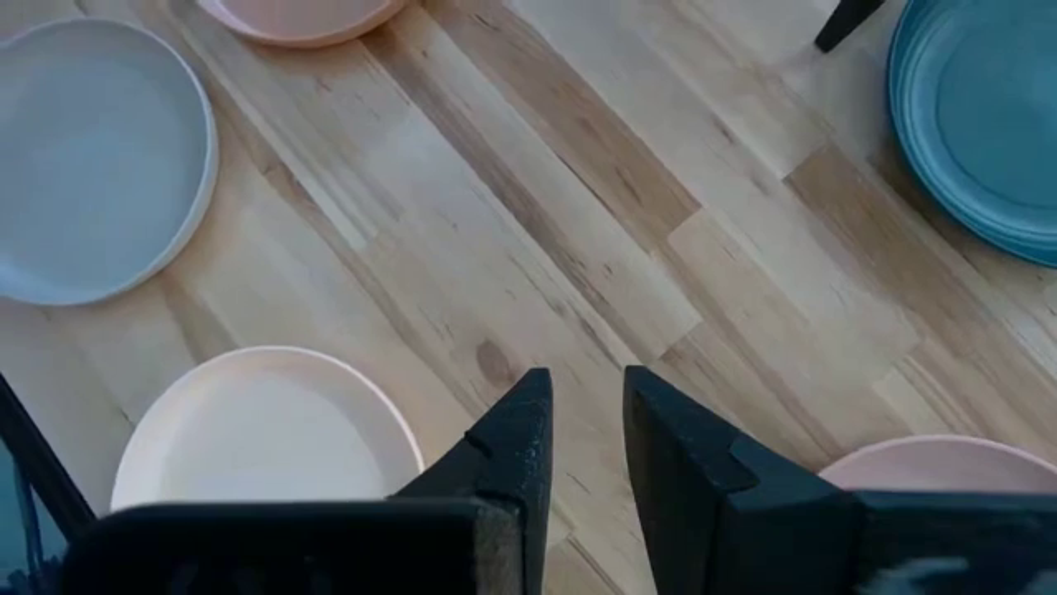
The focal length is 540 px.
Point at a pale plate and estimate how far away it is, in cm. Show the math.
Location: (273, 428)
Edge pixels: (136, 430), (403, 419)
Apparent span = sqrt((403 - 136)^2 + (430 - 419)^2) = 267 px
Real span: about 16.1 cm
Depth = focal length * real span / apparent span = 540 * 16.1 / 267 = 32.6 cm
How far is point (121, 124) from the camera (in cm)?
35.6
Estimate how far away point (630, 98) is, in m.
0.327
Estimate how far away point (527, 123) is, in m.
0.331
